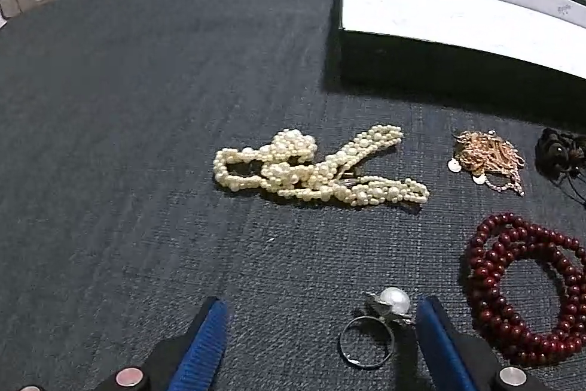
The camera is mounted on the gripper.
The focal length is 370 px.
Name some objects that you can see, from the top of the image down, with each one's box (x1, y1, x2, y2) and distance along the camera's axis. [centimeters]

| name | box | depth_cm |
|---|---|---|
| white pearl necklace | [213, 125, 429, 206] | 15.6 |
| gold chain bracelet | [448, 131, 525, 196] | 17.5 |
| silver pearl ring | [337, 287, 414, 370] | 12.5 |

